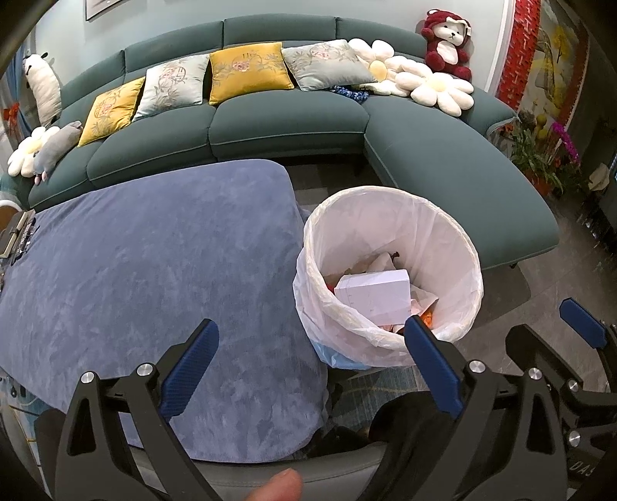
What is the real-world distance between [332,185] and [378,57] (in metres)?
0.936

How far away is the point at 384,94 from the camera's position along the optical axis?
42.70 inches

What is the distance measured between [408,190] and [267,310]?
0.582 metres

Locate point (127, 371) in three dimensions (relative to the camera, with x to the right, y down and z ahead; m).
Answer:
(-0.266, 0.179, 0.234)

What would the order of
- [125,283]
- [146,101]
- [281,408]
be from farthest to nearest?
1. [146,101]
2. [125,283]
3. [281,408]

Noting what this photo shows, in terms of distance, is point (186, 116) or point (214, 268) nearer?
point (214, 268)

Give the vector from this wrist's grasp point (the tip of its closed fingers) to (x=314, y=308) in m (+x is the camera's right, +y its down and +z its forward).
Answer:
(0.007, 0.036, 0.146)

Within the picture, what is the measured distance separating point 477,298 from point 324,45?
140.2 centimetres

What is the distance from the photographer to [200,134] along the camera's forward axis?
0.844 metres

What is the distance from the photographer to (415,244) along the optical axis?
38.6 centimetres

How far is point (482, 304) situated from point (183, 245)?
1089 mm

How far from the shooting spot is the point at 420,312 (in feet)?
1.116

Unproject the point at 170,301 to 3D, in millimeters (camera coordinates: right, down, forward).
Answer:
(-212, 80, 312)

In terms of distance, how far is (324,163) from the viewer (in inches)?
51.21

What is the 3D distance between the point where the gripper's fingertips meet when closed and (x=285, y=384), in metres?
0.182

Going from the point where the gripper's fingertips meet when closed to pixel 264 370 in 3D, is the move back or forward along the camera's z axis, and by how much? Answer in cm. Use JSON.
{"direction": "forward", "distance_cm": 13.4}

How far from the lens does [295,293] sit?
32.6 centimetres

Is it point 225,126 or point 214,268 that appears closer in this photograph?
point 214,268

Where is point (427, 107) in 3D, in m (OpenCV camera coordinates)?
(0.655, -0.787, 1.021)

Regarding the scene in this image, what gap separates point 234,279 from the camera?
0.342 meters

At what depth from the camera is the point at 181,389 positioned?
7.1 cm

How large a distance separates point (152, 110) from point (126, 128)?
6.79 inches

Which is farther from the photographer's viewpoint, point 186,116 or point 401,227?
point 186,116

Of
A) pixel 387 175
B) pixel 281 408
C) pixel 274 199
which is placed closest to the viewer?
pixel 281 408

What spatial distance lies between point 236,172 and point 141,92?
1.200m

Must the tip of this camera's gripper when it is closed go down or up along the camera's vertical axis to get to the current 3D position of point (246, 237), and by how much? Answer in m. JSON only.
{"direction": "up", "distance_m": 0.055}

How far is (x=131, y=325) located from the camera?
0.918 ft
